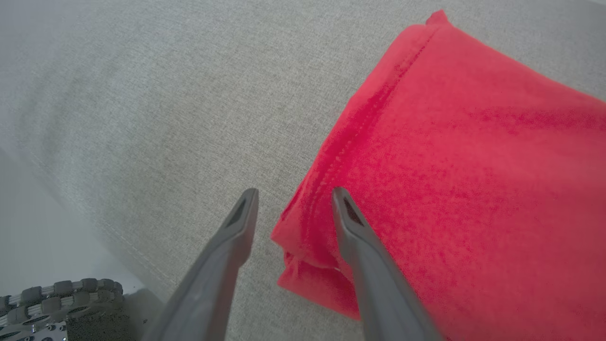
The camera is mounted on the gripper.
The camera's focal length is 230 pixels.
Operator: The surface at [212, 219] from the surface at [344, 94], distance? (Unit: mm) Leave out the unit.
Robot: 122
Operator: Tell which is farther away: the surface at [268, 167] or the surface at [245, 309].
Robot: surface at [268, 167]
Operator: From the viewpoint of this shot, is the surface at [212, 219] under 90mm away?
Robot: no
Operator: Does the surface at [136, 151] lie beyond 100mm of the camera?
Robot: yes
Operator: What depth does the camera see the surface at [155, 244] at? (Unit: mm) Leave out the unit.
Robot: 152
